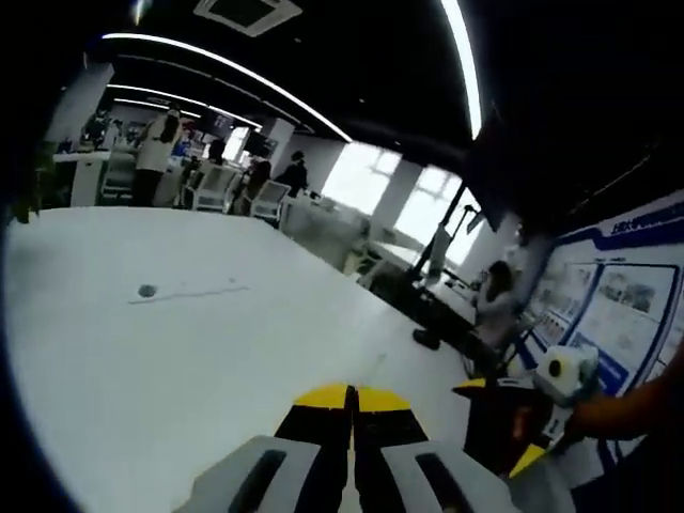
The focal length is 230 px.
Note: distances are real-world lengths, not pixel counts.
Based on this photo, what's the distance between point (407, 210) and point (221, 316)? 4.8 metres.
Please tell me the depth of point (208, 169) as seen from the camera. 1.8 metres.
Is it point (385, 149) or point (471, 258) that's closer to the camera? Point (471, 258).
I'd like to know which is nearer the camera: point (407, 210) or point (221, 316). Point (221, 316).
If I'm looking through this camera, how far away is point (345, 314)? 0.6 metres.
Give the depth of point (205, 305) relative to the camera. 0.4 metres.
How far would I have to move to get from point (345, 314) to point (471, 258) in a straight line? 4.1 metres.
